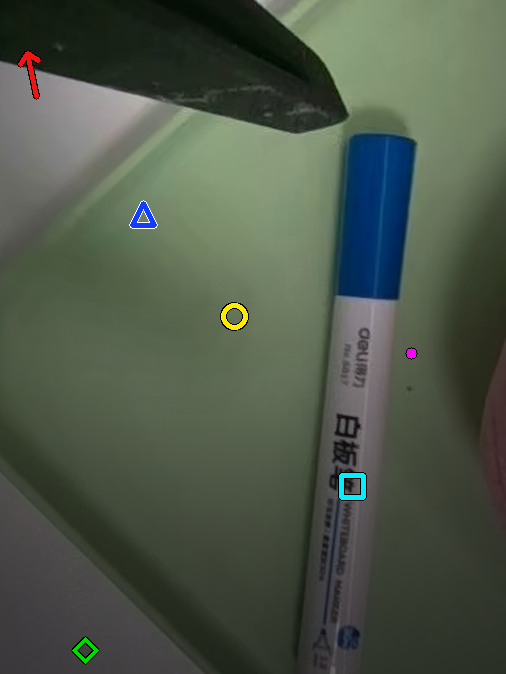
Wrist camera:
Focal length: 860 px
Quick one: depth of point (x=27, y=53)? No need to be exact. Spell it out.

ninety-five millimetres

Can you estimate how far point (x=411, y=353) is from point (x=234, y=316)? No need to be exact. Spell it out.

forty-six millimetres

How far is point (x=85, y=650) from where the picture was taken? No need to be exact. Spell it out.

two hundred twenty-two millimetres

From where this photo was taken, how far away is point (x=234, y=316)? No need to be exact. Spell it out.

two hundred fifteen millimetres

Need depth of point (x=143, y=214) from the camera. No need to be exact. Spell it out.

two hundred eleven millimetres

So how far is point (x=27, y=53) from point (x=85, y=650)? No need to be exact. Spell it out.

one hundred seventy-one millimetres

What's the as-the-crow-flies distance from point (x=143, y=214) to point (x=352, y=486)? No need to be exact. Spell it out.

eighty-three millimetres

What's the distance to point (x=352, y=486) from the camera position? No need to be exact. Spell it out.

two hundred six millimetres

